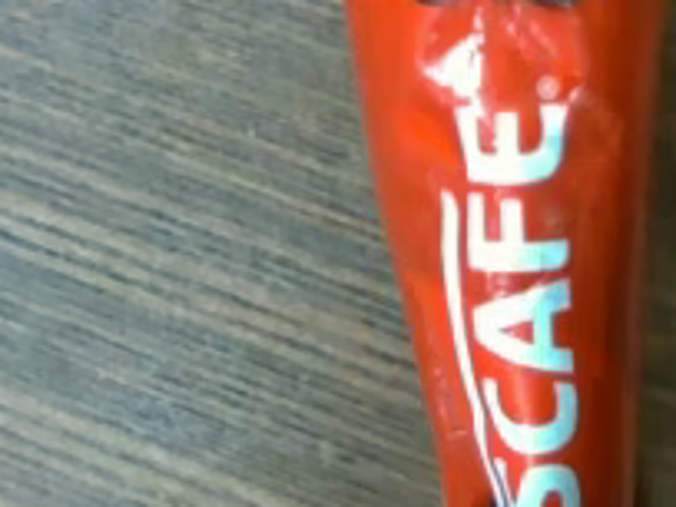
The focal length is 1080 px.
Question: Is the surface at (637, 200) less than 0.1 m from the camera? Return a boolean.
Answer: True

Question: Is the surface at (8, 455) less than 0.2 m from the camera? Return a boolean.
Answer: True

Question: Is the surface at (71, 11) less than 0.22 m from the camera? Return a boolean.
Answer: True

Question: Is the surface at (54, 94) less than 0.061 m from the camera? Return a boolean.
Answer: False

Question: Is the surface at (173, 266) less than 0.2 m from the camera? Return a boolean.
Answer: True

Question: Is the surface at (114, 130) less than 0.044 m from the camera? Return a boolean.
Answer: False

